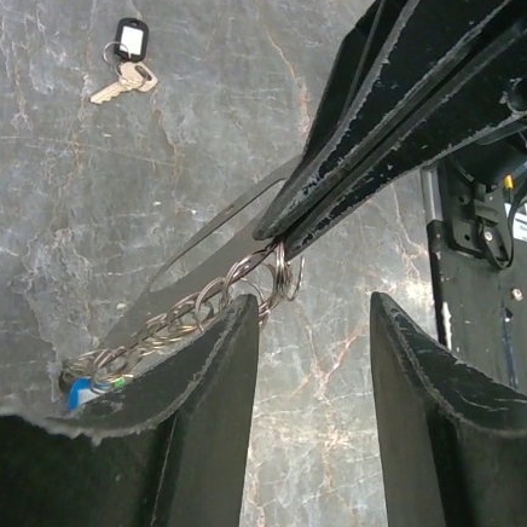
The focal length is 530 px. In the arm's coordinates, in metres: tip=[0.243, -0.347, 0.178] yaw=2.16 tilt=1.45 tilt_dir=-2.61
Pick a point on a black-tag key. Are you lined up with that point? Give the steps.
Black-tag key: pixel (134, 32)
Going straight down, the gripper lands at: (184, 424)
Error right in the picture ≈ -0.076 m
Error up in the picture ≈ 0.273 m
Picture right, in the arm's axes = (cos(yaw), sin(yaw)) = (cos(2.16), sin(2.16)) = (-0.556, 0.831)
Picture up, in the arm's axes = (-sin(yaw), cos(yaw)) = (-0.831, -0.556)
Move = error right * picture right + error up * picture up = -0.076 * (-0.556, 0.831) + 0.273 * (-0.831, -0.556) = (-0.185, -0.215) m
New position = tip + move = (0.243, -0.347) + (-0.185, -0.215) = (0.058, -0.562) m
Distance to move = sqrt((-0.185)^2 + (-0.215)^2) = 0.284 m
Lined up (within 0.02 m)? 0.284 >= 0.02, so no
